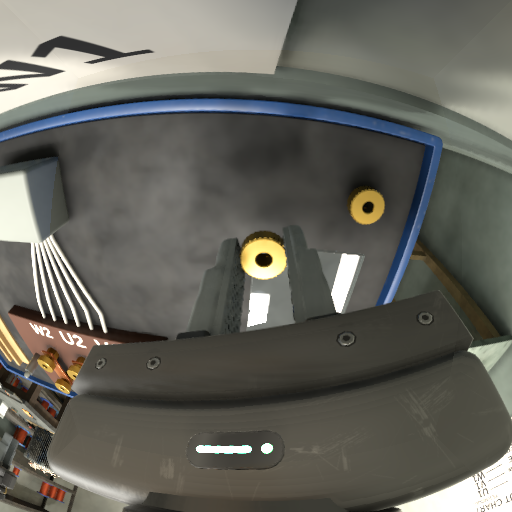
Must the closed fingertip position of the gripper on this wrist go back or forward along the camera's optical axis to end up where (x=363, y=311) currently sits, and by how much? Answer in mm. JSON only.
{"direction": "back", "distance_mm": 91}

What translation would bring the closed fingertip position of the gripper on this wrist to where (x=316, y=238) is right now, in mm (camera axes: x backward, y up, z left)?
(-46, 8, -42)

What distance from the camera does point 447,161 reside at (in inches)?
37.70

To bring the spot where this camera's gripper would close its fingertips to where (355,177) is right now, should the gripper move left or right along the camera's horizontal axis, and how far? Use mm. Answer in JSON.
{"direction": "right", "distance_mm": 66}

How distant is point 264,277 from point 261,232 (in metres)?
0.026

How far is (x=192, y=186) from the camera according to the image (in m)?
0.179

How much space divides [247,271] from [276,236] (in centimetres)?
2.5

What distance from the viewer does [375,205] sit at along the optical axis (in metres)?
0.167

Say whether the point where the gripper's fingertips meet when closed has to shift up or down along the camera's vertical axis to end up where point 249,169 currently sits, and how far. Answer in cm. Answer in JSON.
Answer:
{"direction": "up", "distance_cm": 5.4}

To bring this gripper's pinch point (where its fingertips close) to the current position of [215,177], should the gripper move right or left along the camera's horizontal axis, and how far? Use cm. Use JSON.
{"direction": "left", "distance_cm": 3.3}

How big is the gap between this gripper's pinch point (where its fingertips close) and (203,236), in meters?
0.066

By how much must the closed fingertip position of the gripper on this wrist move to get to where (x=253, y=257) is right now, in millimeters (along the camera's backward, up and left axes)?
(12, -6, 6)

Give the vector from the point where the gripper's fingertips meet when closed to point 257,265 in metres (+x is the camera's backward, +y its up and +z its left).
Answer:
(0.009, -0.010, 0.004)

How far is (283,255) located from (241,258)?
23 mm

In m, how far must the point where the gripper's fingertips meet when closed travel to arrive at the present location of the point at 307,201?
0.056

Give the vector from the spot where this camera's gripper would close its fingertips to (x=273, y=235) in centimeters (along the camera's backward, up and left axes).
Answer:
(1.3, 0.6, -0.5)

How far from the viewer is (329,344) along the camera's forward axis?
2.23 inches

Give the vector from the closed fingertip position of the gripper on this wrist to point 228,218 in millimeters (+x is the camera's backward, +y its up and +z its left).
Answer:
(-39, 22, 25)

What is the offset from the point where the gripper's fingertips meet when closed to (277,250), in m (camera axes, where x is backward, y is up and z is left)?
(0.015, -0.002, -0.007)

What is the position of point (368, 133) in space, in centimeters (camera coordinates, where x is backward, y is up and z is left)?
(-15.6, 8.4, -7.7)
